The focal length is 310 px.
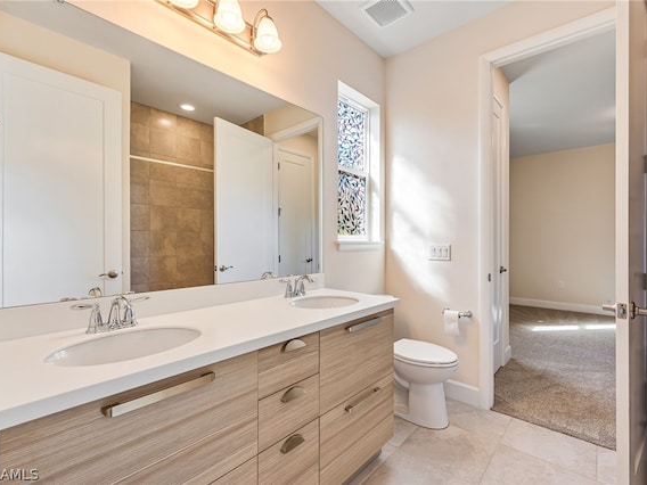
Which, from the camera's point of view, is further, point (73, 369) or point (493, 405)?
point (493, 405)

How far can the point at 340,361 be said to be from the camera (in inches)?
50.7

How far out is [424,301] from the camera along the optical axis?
93.9 inches

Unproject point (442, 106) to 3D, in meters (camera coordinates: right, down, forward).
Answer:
(0.88, -1.00, 2.27)

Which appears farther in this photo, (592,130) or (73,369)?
(592,130)

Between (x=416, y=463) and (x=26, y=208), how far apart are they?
6.52 ft

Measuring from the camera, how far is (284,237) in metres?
1.89

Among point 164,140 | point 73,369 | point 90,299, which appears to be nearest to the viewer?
point 73,369

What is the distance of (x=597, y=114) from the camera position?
3550 millimetres

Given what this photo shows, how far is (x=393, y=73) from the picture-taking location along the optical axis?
2573mm

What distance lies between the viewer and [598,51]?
7.78 feet

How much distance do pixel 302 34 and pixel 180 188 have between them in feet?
4.27

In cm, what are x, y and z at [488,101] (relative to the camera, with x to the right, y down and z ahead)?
(111, -95, 209)

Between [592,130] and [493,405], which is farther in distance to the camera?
[592,130]

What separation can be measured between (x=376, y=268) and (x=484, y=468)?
140 centimetres

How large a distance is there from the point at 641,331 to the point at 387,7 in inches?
87.9

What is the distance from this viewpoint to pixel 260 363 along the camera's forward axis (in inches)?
39.3

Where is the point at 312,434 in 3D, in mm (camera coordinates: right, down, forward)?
(-42, 730, 1173)

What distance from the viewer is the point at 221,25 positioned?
1452 millimetres

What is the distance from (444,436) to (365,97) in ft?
7.85

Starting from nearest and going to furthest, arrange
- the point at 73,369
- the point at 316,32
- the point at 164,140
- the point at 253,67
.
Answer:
the point at 73,369 → the point at 164,140 → the point at 253,67 → the point at 316,32

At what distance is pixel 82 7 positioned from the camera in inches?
44.3

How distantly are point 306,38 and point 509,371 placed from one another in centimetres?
303
